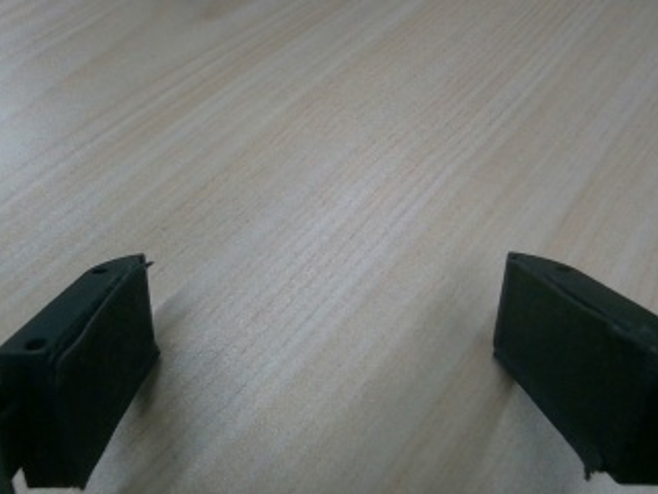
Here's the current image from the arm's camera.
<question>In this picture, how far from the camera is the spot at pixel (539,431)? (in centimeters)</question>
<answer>9.9 cm</answer>
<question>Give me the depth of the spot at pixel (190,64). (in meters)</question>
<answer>0.147 m</answer>
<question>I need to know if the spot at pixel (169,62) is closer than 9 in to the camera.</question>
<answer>yes</answer>
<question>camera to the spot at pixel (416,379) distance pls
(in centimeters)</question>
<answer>10.2 cm</answer>
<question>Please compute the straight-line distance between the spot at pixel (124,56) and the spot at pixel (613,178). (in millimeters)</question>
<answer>159 mm</answer>
